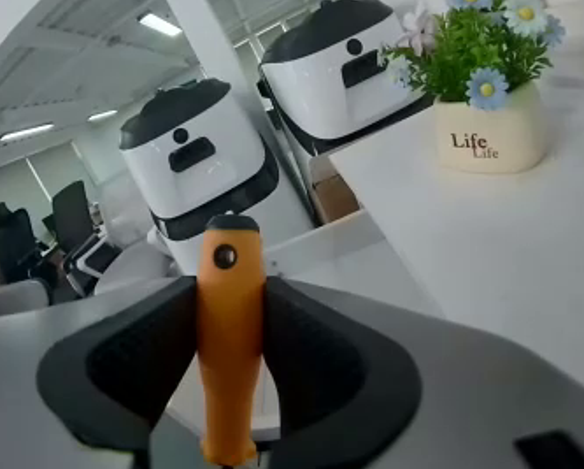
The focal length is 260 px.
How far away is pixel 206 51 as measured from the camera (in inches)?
47.70

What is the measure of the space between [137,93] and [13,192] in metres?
3.393

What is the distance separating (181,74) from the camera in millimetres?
3707

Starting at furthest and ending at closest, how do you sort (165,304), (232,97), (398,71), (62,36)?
(62,36) → (232,97) → (398,71) → (165,304)

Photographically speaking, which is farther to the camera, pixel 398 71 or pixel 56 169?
pixel 56 169

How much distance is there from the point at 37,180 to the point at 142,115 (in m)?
5.838

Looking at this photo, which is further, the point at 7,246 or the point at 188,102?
the point at 7,246

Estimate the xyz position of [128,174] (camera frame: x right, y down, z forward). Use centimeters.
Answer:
(-96.5, -31.5, 135.7)

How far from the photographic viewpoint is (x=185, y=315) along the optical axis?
9.8 cm

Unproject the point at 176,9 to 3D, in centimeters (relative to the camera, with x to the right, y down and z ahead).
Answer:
(-63.1, -127.0, 105.3)

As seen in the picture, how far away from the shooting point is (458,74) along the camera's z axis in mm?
203

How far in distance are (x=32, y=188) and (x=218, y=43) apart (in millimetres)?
5649

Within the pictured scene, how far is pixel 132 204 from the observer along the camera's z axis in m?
1.367

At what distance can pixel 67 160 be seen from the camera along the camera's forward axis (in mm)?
4147

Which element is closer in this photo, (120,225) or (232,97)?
(232,97)

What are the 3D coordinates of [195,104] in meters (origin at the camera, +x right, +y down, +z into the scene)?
(-0.312, -0.420, 0.756)

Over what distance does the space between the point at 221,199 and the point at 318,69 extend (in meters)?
0.546

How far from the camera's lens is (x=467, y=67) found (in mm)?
190

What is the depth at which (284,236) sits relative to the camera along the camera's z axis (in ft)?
3.451

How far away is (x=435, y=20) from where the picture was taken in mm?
199

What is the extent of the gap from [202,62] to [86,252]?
1325 mm

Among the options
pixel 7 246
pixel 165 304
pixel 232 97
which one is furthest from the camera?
pixel 7 246

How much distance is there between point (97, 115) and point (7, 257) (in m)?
3.199
